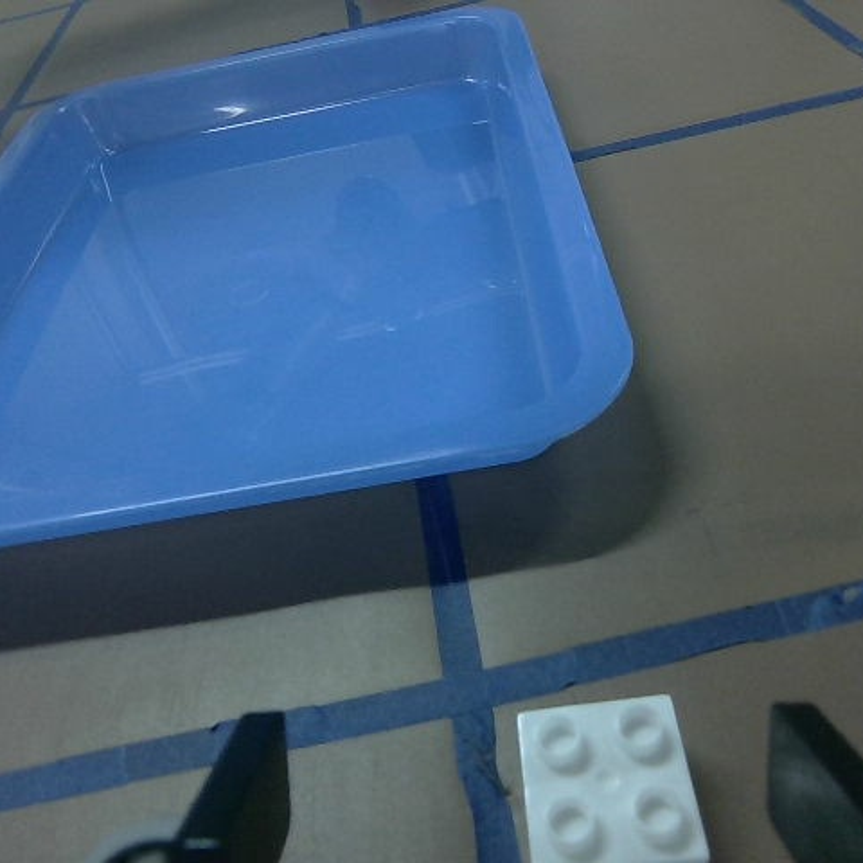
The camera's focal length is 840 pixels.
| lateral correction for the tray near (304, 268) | left |
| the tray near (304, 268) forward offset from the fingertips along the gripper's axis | 0.199 m |
